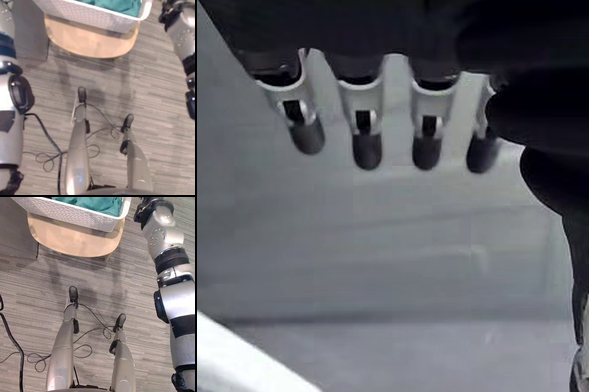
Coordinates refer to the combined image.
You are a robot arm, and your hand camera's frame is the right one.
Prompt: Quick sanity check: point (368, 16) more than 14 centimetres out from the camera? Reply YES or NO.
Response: NO

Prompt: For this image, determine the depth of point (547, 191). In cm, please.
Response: ~7.6 centimetres

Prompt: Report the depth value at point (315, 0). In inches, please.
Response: ~3.0 inches

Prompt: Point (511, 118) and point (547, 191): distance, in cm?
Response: ~1.7 centimetres

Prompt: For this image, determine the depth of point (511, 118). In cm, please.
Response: ~7.1 centimetres

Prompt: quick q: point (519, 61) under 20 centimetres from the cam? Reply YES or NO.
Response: YES

